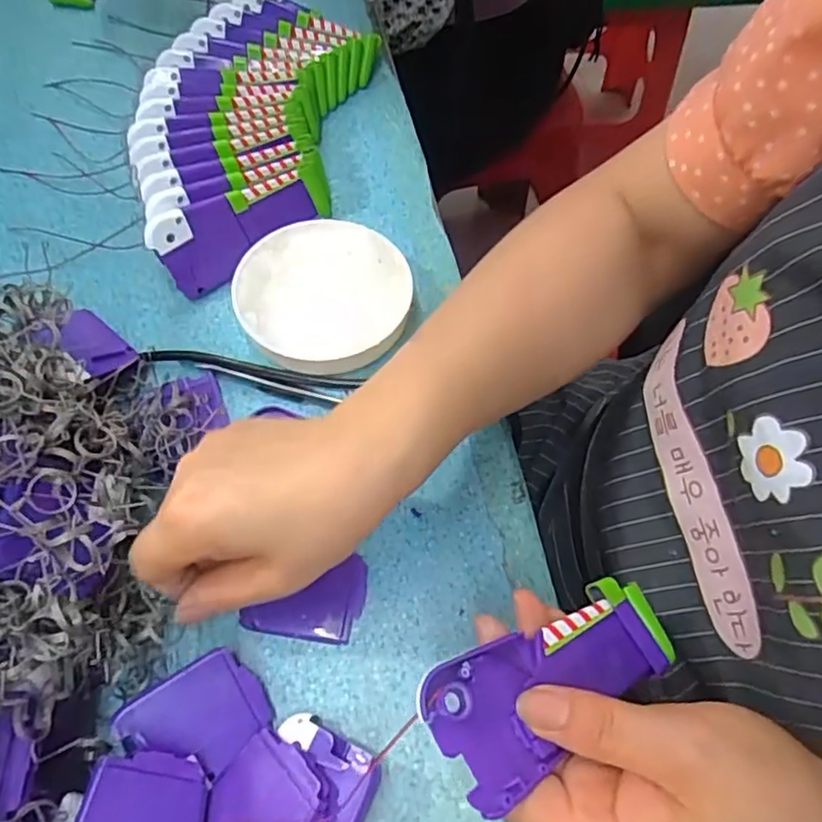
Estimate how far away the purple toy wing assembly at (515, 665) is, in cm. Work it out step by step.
Edge pixels: (444, 757), (663, 628)
Actual size ≈ 10.3 cm
Size in the image = √((663 − 444)² + (757 − 628)²) = 254 px
Focal length ≈ 620 px
Distance from the camera = focal length × actual size ÷ size in the image = 620 × 10.3 ÷ 254 = 25.1 cm
